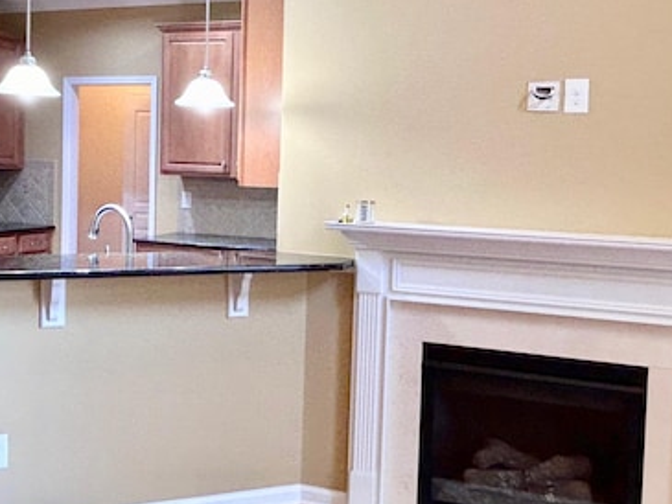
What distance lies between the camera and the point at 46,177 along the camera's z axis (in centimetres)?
589

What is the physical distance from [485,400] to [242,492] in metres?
1.03

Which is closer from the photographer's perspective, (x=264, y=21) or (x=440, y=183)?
(x=440, y=183)

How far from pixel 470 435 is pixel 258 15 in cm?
215

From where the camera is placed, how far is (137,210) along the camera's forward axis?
6.15 metres

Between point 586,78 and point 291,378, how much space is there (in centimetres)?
162

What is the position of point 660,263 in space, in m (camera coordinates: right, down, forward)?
(1.07, 0.04, 2.63)

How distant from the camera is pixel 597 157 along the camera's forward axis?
2.78 metres

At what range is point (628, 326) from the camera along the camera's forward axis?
9.11ft

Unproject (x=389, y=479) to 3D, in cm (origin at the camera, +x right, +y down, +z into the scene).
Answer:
(20, 88, 308)

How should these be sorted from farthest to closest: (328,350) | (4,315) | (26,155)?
(26,155) > (328,350) > (4,315)

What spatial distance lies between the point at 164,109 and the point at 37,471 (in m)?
2.82

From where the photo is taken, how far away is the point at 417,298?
117 inches

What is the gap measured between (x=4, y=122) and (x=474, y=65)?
13.5ft

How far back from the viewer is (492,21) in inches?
112

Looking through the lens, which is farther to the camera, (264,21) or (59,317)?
(264,21)

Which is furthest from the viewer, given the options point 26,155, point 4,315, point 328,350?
point 26,155

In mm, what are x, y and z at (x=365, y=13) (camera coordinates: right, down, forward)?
(116, -941, 2981)

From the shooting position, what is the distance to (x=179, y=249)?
15.9ft

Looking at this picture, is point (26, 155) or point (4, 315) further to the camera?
point (26, 155)

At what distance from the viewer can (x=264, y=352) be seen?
313 cm

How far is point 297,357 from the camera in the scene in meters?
3.17

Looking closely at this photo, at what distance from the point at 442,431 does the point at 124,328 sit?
1.29 metres
